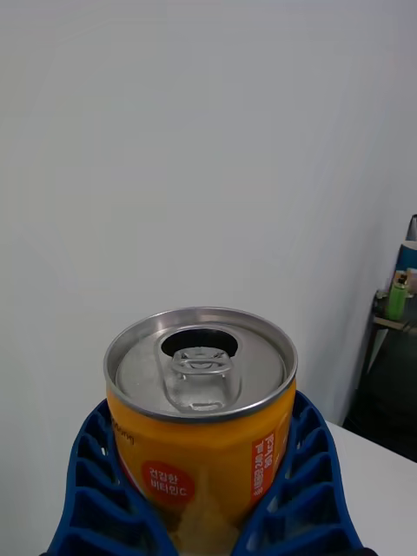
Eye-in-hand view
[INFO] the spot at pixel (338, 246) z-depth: 31.2 inches
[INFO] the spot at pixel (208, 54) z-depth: 12.2 inches
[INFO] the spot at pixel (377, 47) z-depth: 26.8 inches
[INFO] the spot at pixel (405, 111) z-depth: 41.1 inches
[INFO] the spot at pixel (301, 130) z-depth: 19.4 inches
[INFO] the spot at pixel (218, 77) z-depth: 12.9 inches
